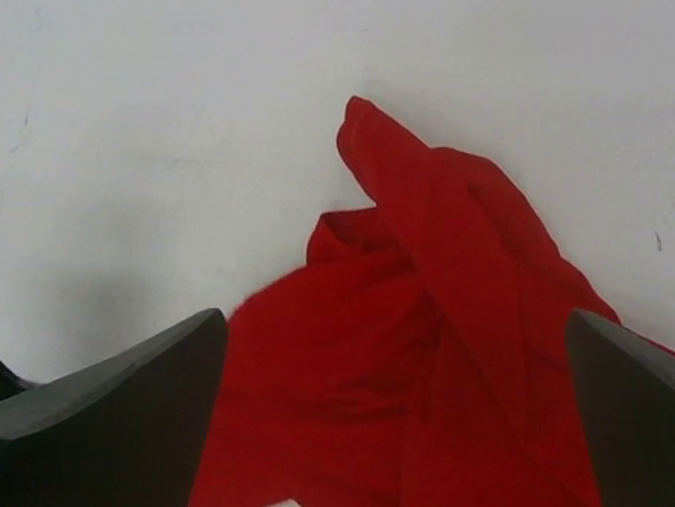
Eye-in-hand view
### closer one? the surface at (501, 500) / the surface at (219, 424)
the surface at (501, 500)

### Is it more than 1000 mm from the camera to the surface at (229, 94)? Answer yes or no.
no

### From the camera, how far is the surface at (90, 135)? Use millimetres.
~553 mm

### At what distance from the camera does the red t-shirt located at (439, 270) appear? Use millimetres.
~370 mm

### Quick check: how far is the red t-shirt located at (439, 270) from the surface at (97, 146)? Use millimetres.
~344 mm

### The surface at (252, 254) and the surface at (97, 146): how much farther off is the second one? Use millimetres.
~74 mm

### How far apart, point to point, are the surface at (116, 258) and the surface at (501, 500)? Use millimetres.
~357 mm

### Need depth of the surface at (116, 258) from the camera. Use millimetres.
~512 mm

